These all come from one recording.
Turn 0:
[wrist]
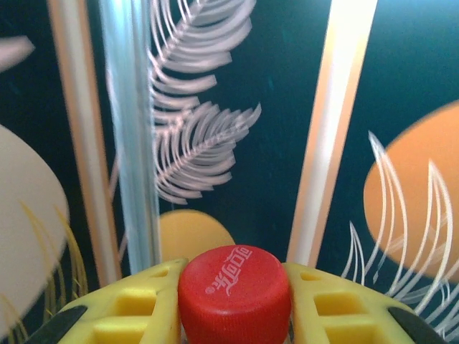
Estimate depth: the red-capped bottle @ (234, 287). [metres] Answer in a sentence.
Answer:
Seen from the camera, the red-capped bottle @ (234, 287) lies at a depth of 0.08 m.
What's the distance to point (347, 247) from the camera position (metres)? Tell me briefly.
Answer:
The scene depth at point (347, 247) is 0.38 m.
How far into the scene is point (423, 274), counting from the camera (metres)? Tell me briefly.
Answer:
Point (423, 274) lies at roughly 0.36 m from the camera.
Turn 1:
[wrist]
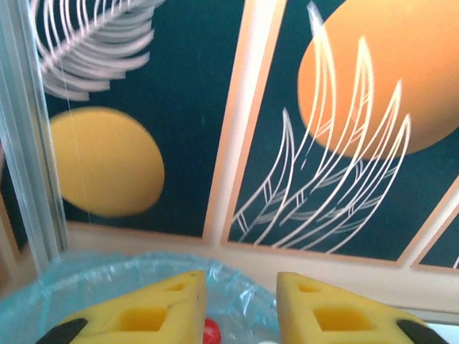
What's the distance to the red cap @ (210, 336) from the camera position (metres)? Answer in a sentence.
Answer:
The distance between the lens and the red cap @ (210, 336) is 0.25 m.
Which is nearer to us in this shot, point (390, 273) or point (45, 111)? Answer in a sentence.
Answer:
In this photo, of point (390, 273) and point (45, 111), the one closer to the camera is point (45, 111).
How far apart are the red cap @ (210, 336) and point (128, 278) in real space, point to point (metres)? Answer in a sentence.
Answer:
The estimated distance from point (128, 278) to the red cap @ (210, 336) is 0.08 m.
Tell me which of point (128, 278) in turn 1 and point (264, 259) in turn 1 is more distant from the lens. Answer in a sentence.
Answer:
Measured from the camera, the farther of point (128, 278) in turn 1 and point (264, 259) in turn 1 is point (264, 259) in turn 1.
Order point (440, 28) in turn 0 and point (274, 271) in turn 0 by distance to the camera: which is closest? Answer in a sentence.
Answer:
Between point (440, 28) in turn 0 and point (274, 271) in turn 0, the one closer to the camera is point (274, 271) in turn 0.
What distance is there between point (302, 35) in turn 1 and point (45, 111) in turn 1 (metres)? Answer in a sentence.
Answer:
The distance from point (302, 35) in turn 1 to point (45, 111) in turn 1 is 0.32 m.
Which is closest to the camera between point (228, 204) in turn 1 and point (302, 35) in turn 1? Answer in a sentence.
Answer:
When point (228, 204) in turn 1 and point (302, 35) in turn 1 are compared by distance to the camera, the closer is point (302, 35) in turn 1.
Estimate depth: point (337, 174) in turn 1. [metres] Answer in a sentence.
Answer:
The range from the camera to point (337, 174) in turn 1 is 0.44 m.
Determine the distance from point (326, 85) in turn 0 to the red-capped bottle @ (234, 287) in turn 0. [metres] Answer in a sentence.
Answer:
The real-world distance between point (326, 85) in turn 0 and the red-capped bottle @ (234, 287) in turn 0 is approximately 0.29 m.
